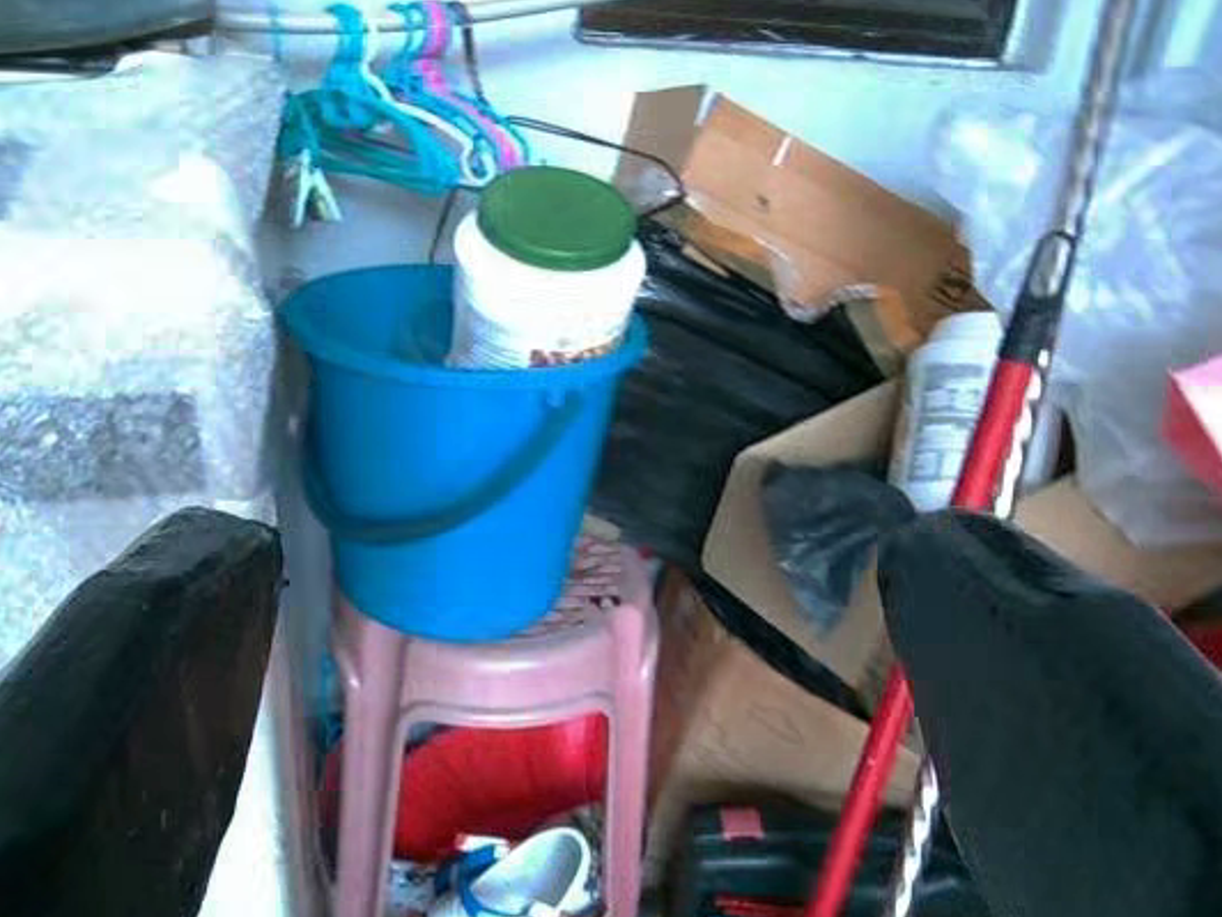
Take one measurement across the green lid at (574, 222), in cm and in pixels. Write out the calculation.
Actual size ~ 10.3 cm
Edge pixels: (481, 203), (632, 234)
Size in the image = sqrt((632 - 481)**2 + (234 - 203)**2) = 154 px
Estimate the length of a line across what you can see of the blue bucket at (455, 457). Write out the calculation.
Actual size ~ 21.8 cm
Edge pixels: (309, 416), (586, 494)
Size in the image = sqrt((586 - 309)**2 + (494 - 416)**2) = 288 px
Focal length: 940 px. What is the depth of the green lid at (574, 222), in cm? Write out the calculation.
Distance from the camera = focal length * actual size / size in the image = 940 * 10.3 / 154 = 62.9 cm
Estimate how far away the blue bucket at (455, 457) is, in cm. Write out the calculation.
Distance from the camera = focal length * actual size / size in the image = 940 * 21.8 / 288 = 71.2 cm
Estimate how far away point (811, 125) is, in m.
0.991
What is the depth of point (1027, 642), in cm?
7.4
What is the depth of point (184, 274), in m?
0.391
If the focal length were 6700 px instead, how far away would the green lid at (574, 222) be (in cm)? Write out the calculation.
Distance from the camera = focal length * actual size / size in the image = 6700 * 10.3 / 154 = 448.1 cm
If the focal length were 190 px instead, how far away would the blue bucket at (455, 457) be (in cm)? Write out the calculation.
Distance from the camera = focal length * actual size / size in the image = 190 * 21.8 / 288 = 14.4 cm
